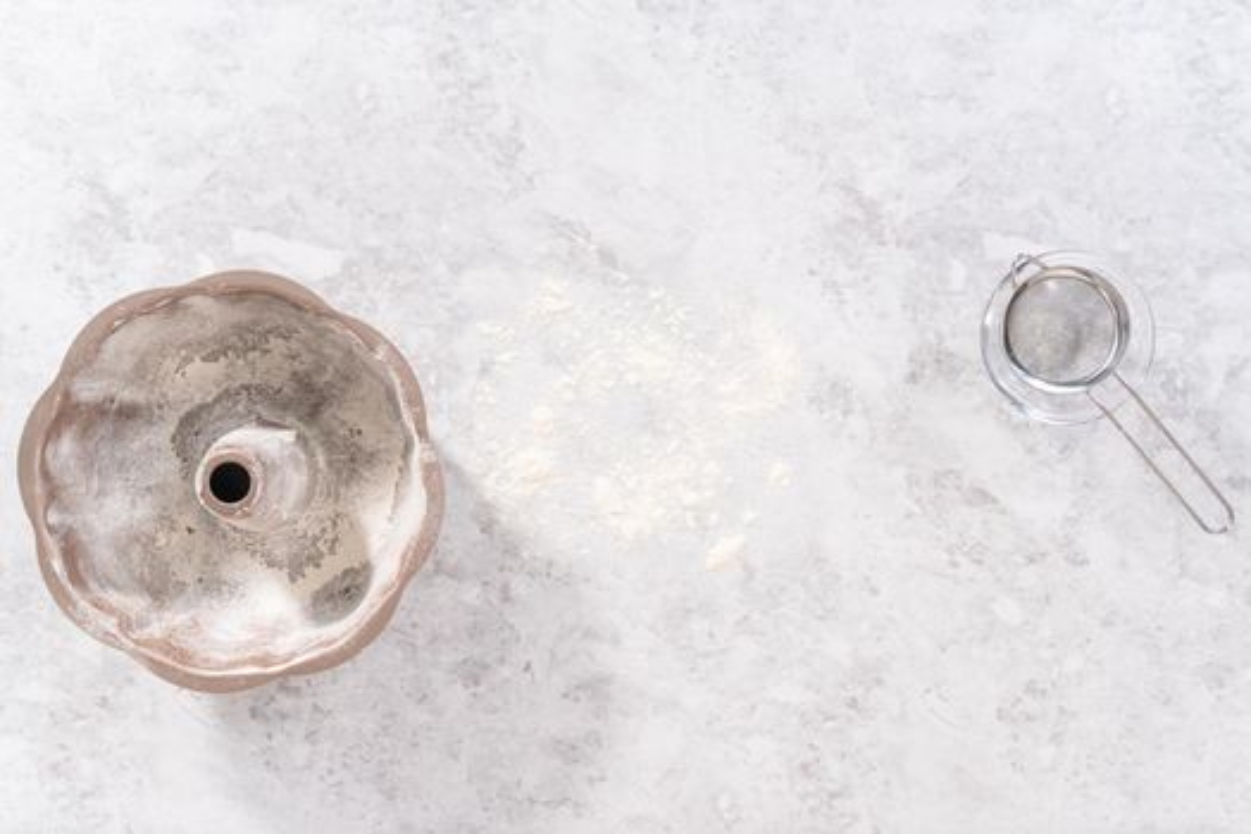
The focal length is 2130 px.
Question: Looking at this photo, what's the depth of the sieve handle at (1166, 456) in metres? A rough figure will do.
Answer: 1.3

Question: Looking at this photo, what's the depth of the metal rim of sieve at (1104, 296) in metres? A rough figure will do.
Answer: 1.3

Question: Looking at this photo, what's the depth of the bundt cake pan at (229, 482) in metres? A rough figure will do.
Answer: 1.1

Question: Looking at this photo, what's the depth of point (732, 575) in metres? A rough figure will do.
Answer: 1.3

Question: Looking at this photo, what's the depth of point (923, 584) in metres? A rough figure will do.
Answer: 1.3

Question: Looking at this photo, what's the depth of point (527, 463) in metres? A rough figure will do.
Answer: 1.3

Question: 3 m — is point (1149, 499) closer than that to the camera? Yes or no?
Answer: yes

